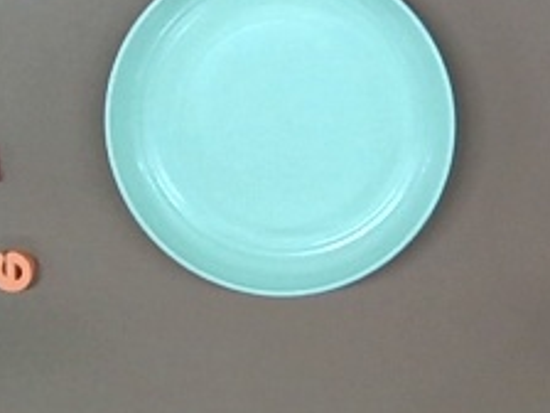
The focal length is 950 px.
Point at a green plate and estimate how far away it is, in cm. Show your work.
Position in the image: (281, 124)
Edges: (104, 122), (455, 122)
Span in pixels = 455 - 104 = 351 px
True span ≈ 19.9 cm
Distance from the camera = focal length · true span / span in pixels = 950 · 19.9 / 351 = 53.9 cm
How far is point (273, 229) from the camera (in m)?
0.567
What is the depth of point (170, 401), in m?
0.593
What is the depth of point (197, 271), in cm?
55.4
